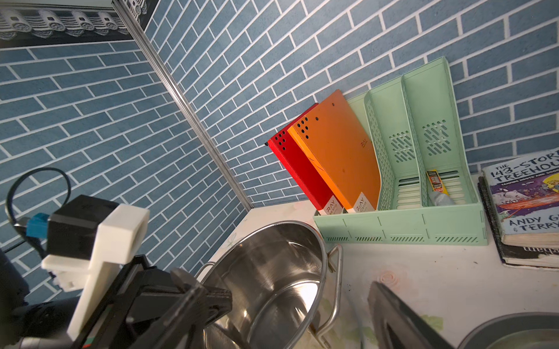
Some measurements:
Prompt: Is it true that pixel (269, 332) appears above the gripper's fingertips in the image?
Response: no

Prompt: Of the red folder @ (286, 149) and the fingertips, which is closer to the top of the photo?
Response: the red folder @ (286, 149)

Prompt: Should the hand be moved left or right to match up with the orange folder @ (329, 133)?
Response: right

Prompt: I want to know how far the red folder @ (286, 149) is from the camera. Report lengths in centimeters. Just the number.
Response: 45.5

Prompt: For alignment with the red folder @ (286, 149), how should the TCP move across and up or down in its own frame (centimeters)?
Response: right 0.6, down 5.4

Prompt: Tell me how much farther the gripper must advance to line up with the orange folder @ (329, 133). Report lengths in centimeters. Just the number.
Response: 38.4

